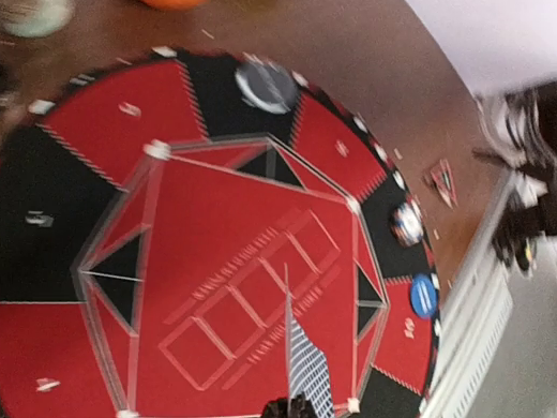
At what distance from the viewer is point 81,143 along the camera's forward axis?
24.9cm

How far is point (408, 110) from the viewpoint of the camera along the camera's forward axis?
491 millimetres

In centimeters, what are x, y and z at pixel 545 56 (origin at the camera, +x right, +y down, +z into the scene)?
(52.7, -31.3, 53.9)

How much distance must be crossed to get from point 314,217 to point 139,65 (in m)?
0.22

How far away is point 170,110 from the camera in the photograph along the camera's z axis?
11.67 inches

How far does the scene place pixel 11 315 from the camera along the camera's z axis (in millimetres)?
189

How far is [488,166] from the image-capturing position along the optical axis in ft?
1.94

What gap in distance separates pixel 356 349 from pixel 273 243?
0.431 ft

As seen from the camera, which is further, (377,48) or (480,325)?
(377,48)

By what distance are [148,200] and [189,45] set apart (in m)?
0.17

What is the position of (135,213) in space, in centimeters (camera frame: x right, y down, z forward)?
(-10.7, 0.3, 25.7)

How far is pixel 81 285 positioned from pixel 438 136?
1.680 feet

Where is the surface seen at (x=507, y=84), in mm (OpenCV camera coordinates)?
(476, -269, 622)

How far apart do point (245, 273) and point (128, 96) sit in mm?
180

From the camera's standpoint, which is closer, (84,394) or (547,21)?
(84,394)

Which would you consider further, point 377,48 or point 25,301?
point 377,48

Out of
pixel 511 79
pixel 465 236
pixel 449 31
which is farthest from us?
pixel 449 31

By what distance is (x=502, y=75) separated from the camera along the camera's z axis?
2.034 feet

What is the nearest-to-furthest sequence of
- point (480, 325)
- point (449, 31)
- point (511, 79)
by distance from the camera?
point (480, 325) < point (511, 79) < point (449, 31)

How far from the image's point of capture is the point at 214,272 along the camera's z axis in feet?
0.90

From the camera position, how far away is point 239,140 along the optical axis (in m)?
0.32

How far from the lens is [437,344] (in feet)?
1.25

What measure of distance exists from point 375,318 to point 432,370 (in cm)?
11.3
